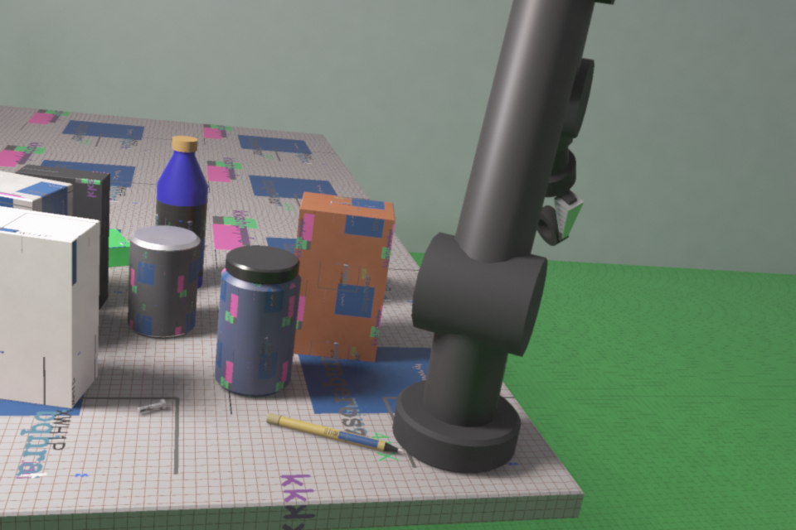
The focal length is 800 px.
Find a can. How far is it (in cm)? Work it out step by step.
Location: (162, 281)
Opposite edges: (162, 338), (165, 226)
Apparent span = sqrt((165 - 162)^2 + (338 - 226)^2) = 112 px
Real span: about 12.4 cm
Depth = focal length * real span / apparent span = 800 * 12.4 / 112 = 88.6 cm
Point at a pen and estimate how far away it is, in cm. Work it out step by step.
Location: (330, 433)
Opposite edges: (266, 417), (402, 451)
Apparent span = sqrt((402 - 266)^2 + (451 - 417)^2) = 140 px
Real span: about 13.1 cm
Depth = focal length * real span / apparent span = 800 * 13.1 / 140 = 74.9 cm
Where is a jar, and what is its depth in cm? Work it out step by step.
Location: (257, 320)
Opposite edges: (253, 395), (263, 246)
Apparent span = sqrt((263 - 253)^2 + (395 - 246)^2) = 149 px
Real span: about 14.8 cm
Depth = focal length * real span / apparent span = 800 * 14.8 / 149 = 79.5 cm
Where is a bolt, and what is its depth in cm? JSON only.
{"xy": [159, 405], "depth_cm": 74.3}
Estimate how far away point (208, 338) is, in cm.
89.8
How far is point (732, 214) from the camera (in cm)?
428.6
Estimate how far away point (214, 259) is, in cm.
112.9
